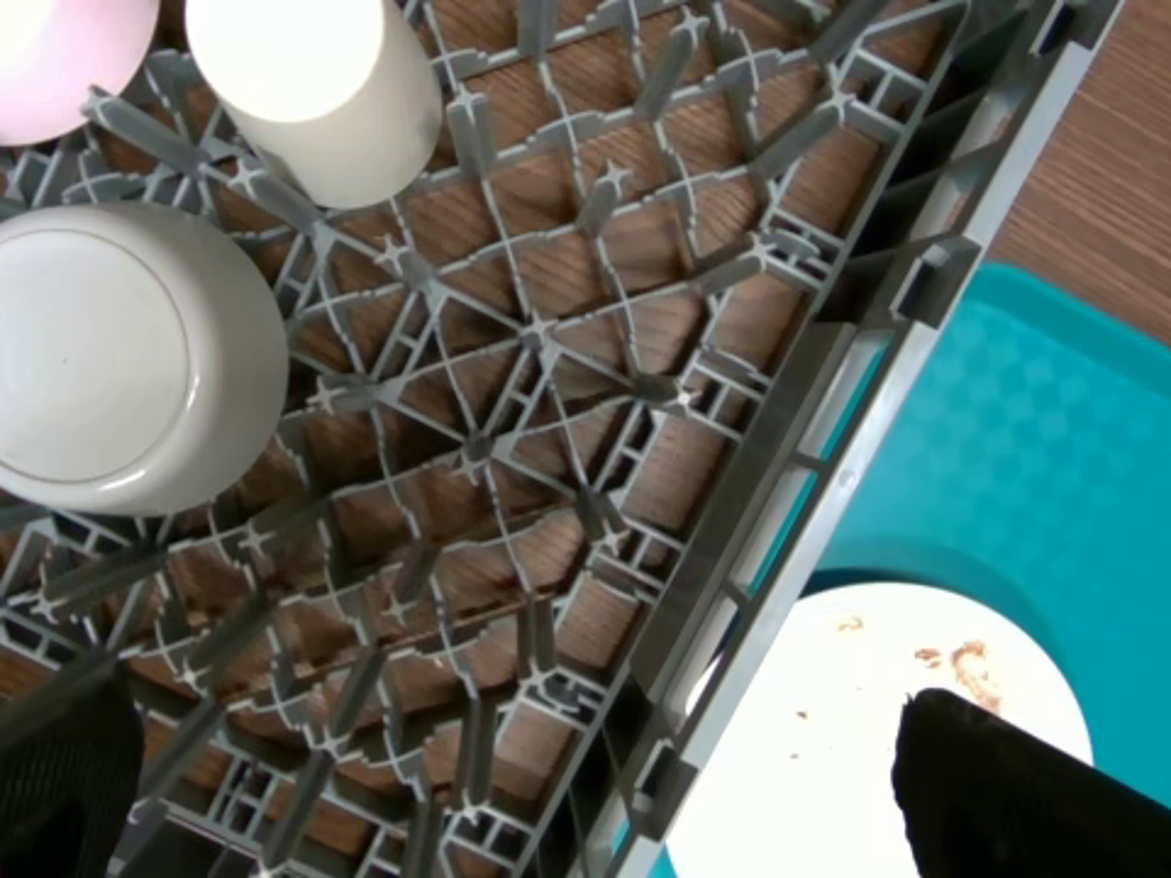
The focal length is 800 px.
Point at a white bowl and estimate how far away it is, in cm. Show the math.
Pixel: (106, 332)
Edge pixels: (104, 206), (104, 513)
Apparent size = 513 − 206 = 307 px
True size ≈ 10.0 cm
Depth = focal length × true size / apparent size = 800 × 10.0 / 307 = 26.1 cm
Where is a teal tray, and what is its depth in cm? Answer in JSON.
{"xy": [1081, 491], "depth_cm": 35.2}
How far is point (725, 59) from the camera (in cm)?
32.4
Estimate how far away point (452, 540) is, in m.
0.35
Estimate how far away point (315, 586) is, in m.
0.35
